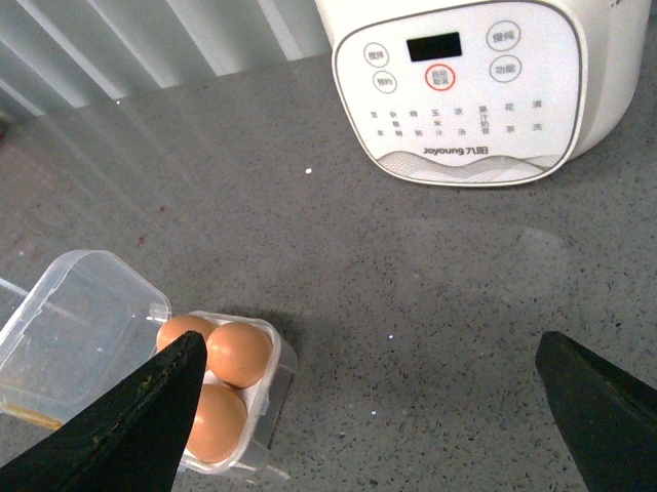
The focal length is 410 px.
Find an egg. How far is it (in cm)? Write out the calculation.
Location: (238, 345)
Endpoints: (208, 338), (266, 367)
Apparent size = √((266 - 208)² + (367 - 338)²) = 65 px
Real size ≈ 4.2 cm
Distance = focal length × real size / apparent size = 410 × 4.2 / 65 = 26.5 cm
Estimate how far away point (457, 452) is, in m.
0.223
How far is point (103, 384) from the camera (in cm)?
30.1
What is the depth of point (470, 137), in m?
0.264
